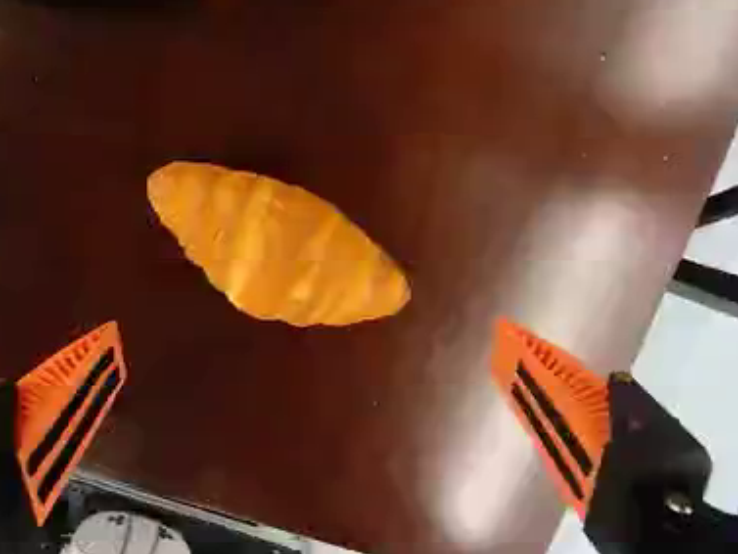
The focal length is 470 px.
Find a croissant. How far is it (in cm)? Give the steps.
Pixel: (290, 261)
Endpoints: (193, 163), (353, 322)
Span in pixels = √((353 - 193)² + (322 - 163)²) = 226 px
True span ≈ 11.0 cm
Distance = focal length · true span / span in pixels = 470 · 11.0 / 226 = 22.9 cm
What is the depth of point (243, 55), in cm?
24.6
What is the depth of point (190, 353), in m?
0.260
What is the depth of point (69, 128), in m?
0.241
